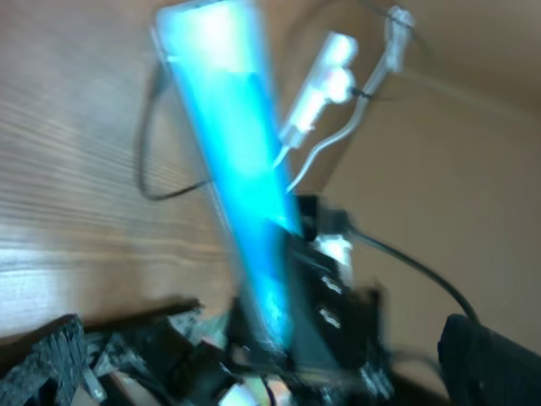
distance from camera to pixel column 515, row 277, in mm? 855
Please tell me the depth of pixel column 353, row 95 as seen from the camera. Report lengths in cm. 85.2
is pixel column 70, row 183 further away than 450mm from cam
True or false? False.
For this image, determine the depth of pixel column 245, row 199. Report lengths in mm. 159
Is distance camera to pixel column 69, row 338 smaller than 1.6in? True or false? False.
